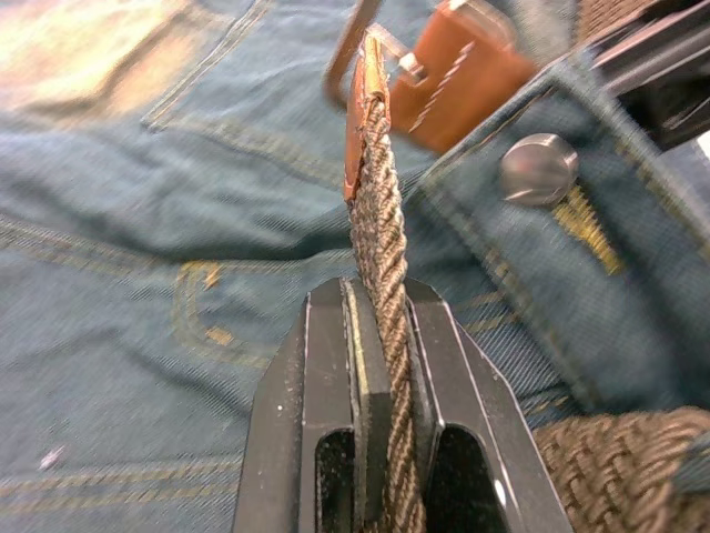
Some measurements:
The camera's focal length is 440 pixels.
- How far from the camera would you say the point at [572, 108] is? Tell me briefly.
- Its depth is about 9.8 cm.
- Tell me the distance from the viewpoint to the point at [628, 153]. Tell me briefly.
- Approximately 9.5 cm.
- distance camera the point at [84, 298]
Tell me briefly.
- Roughly 17.5 cm from the viewpoint.
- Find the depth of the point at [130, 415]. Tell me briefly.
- Close to 15.2 cm.
